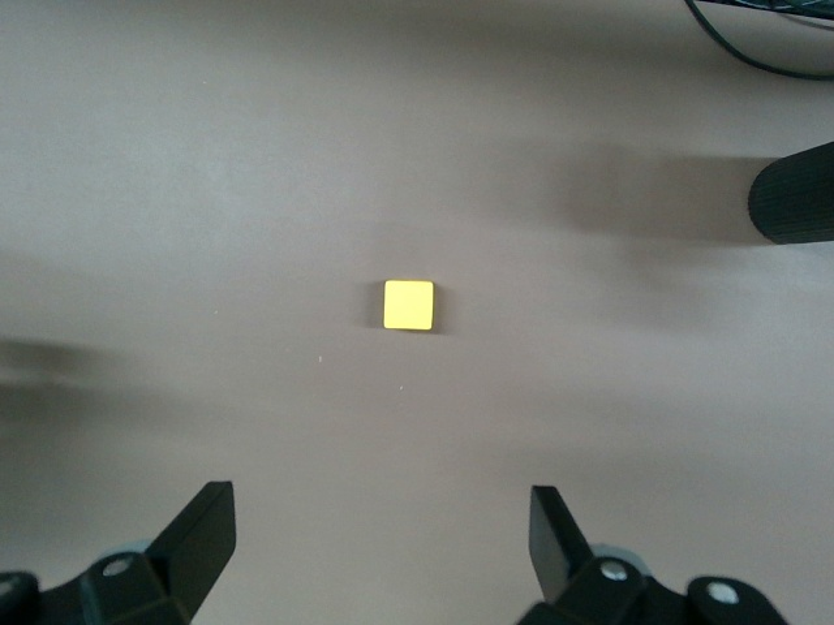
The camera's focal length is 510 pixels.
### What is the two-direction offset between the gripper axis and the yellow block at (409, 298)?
0.3 centimeters right; 3.4 centimeters up.

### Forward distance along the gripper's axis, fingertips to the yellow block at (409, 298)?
36.5 centimeters forward.

